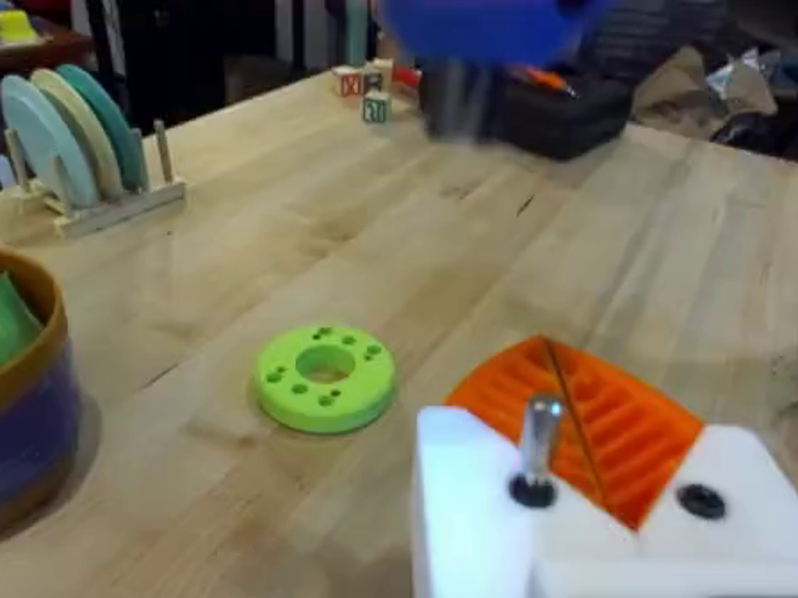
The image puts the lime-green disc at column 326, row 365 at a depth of 43 centimetres.
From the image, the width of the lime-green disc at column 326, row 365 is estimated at 9 centimetres.
